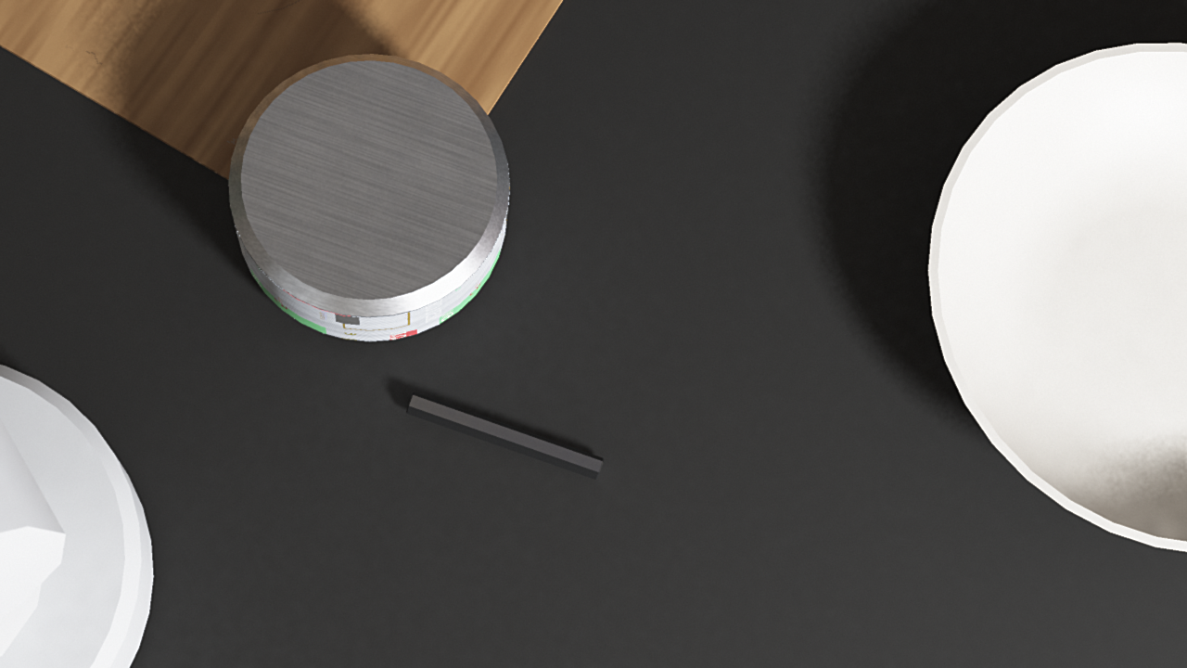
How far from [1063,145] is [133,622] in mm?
329

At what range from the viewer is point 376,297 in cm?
59.5

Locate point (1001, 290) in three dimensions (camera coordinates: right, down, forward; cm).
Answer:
(13.1, -1.4, 64.3)

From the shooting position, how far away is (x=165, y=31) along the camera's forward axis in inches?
25.60

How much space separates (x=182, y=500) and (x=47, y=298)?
0.08 m

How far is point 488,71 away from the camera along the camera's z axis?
0.66m

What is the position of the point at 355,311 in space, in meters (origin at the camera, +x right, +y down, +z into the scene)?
(-0.071, -0.007, 0.596)

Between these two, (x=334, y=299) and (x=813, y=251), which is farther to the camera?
(x=813, y=251)

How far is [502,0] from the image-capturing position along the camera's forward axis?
0.66m

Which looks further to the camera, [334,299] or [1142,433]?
[1142,433]

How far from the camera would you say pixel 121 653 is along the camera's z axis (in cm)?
57.2

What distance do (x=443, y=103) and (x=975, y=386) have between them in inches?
7.27

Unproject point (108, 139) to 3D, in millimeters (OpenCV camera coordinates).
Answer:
(-155, -62, 640)

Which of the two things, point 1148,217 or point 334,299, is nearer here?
point 334,299

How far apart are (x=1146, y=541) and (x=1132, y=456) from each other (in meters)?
0.04

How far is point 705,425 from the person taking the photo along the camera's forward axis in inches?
24.81

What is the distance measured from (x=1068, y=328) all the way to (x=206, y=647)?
0.29 meters

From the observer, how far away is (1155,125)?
2.160ft

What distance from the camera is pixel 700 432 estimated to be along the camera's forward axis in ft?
2.06

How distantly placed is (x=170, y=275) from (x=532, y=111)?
0.13m

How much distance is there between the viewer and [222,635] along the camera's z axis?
0.60 metres
